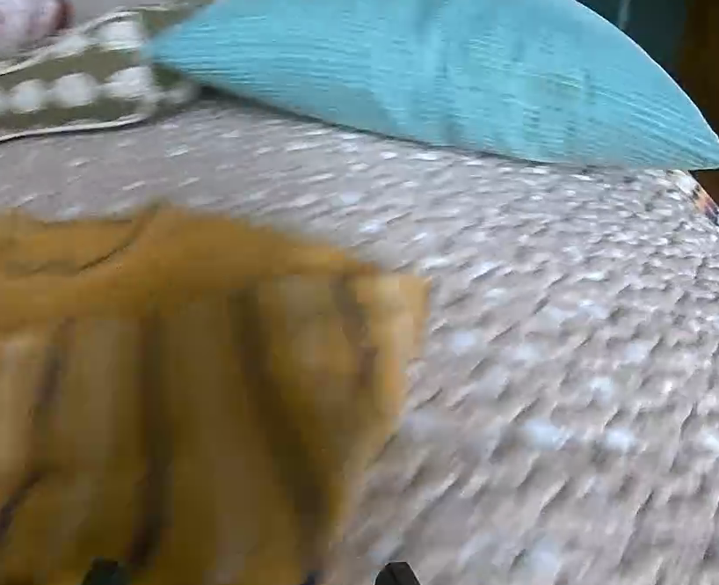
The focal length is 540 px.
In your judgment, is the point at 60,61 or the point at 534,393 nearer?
the point at 534,393

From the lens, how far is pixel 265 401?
0.204 metres

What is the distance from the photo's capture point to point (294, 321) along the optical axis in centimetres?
23.6

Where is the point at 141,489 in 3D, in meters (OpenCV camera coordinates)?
(-0.076, 0.068, 0.169)

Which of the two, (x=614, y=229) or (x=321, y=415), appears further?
(x=614, y=229)

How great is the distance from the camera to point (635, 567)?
0.562 feet

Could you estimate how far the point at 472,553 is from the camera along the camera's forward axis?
0.174m

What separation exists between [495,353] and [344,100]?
9.06 inches

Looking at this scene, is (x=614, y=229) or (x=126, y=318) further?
(x=614, y=229)

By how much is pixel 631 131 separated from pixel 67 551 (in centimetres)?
41.1

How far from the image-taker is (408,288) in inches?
10.67

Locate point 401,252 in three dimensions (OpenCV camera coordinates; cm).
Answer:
(2.4, -2.4, 31.4)

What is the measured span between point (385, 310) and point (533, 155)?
0.232 m

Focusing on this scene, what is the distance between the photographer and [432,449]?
0.209 metres

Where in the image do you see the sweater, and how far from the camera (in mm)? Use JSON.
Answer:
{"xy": [48, 423], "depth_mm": 184}

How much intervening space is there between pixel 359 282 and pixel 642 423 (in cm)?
15.1

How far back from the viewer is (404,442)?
212mm

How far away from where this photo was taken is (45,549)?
144mm
